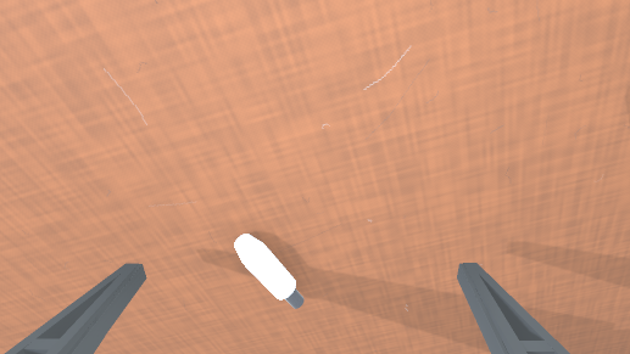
From where this photo was taken, how far away is the point at [580, 178]?
A) 20.0 centimeters
B) 11.0 centimeters
C) 36.5 centimeters
B

Say whether the plug at [268, 269] is located less than 9.4 centimeters from the camera that shot this.
A) No
B) Yes
A

Give the depth of the point at [388, 131] relative to the camera.
A) 19.8 centimeters
B) 9.9 centimeters
C) 2.4 centimeters
D) 4.9 centimeters
B

Guess how far the point at [598, 263] is from the lens.
A) 23.0 centimeters
B) 39.2 centimeters
C) 13.5 centimeters
D) 7.9 centimeters
C

Give me the range from the camera to the point at [540, 214].
A) 5.4 centimeters
B) 2.5 centimeters
C) 11.9 centimeters
D) 26.0 centimeters
C

